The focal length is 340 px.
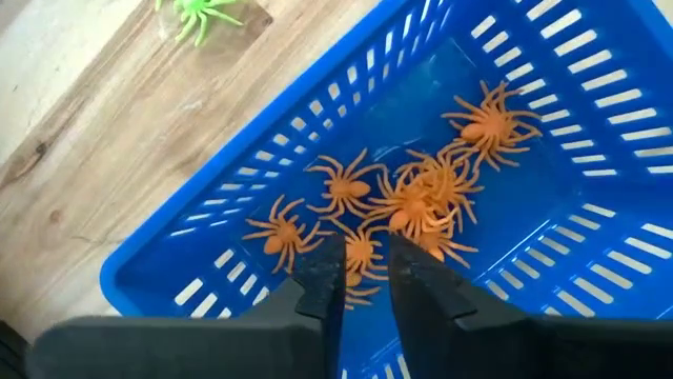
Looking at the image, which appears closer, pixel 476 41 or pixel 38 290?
pixel 476 41

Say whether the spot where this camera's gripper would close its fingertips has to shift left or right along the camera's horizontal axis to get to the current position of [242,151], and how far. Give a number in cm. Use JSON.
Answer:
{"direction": "left", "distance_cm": 3.4}

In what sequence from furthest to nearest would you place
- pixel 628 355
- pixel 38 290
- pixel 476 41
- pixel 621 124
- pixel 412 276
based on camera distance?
1. pixel 38 290
2. pixel 476 41
3. pixel 621 124
4. pixel 412 276
5. pixel 628 355

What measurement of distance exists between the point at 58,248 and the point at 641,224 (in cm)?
22.9

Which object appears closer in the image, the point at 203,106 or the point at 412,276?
the point at 412,276

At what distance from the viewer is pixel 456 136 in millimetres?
136

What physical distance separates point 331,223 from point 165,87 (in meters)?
0.088

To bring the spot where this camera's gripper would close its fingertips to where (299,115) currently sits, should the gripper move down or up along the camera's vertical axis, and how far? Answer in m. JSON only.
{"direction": "up", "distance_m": 0.041}

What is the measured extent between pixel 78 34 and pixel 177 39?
0.040 meters

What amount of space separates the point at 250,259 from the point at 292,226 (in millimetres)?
22

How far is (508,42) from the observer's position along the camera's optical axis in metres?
0.117

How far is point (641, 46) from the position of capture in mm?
85

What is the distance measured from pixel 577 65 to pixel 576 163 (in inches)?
1.72

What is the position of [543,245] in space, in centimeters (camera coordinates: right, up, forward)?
(8.2, -2.1, 13.5)

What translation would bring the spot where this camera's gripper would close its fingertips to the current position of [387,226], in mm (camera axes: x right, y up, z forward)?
(9, 5, 28)

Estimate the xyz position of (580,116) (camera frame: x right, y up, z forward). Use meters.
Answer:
(0.083, 0.026, 0.115)

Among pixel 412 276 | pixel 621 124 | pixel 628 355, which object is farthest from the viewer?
pixel 621 124

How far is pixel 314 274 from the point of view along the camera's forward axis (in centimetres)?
7.6

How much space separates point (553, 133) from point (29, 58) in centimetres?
21.1

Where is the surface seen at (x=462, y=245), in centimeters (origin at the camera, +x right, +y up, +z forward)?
(5.1, -2.2, 14.0)

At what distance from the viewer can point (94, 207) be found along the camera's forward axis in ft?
0.480

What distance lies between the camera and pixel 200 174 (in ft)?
0.285

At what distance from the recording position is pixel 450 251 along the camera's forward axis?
0.452 ft

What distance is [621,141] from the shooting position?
10.9cm

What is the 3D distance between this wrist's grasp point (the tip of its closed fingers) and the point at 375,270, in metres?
0.036

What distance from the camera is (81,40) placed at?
0.450 feet

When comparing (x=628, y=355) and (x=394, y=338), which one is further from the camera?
(x=394, y=338)
